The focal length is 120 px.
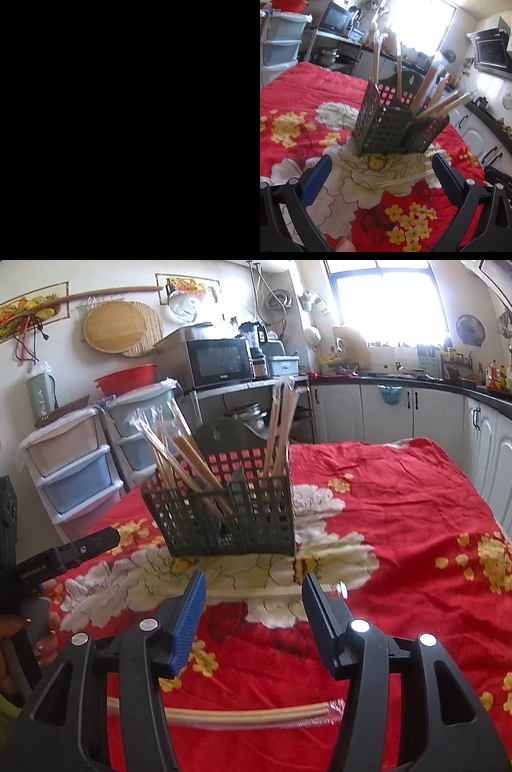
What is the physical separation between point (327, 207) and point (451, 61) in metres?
2.699

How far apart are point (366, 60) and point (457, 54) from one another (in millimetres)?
1826

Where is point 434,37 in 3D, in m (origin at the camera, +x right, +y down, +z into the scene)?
(1.023, -1.782, 1.902)

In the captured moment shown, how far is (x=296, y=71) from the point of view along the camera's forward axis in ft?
1.173

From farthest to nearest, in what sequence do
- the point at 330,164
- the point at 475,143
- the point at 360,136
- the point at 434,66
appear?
1. the point at 475,143
2. the point at 360,136
3. the point at 434,66
4. the point at 330,164

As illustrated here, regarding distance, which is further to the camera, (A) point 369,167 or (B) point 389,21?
(B) point 389,21

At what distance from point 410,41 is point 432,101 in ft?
7.852

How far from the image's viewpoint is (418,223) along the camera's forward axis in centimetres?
14.1

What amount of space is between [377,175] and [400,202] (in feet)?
0.191

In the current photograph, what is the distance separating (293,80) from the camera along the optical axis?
0.299m

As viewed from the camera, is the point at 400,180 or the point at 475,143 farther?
the point at 475,143

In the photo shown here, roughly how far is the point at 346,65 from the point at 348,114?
152.0 cm

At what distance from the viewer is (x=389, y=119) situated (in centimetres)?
18.7

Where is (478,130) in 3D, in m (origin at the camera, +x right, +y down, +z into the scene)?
(0.597, 0.034, 0.631)

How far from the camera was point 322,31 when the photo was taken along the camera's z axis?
0.657 m

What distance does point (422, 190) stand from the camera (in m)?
0.201

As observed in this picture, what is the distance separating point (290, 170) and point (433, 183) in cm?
25.8

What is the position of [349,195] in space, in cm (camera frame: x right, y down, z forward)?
(-4.9, 9.6, 14.3)

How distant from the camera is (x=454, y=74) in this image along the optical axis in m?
2.064

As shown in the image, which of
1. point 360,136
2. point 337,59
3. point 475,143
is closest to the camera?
point 360,136

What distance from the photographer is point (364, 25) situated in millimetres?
1584

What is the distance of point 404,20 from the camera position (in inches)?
70.45

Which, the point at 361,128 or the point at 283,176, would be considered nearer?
the point at 283,176
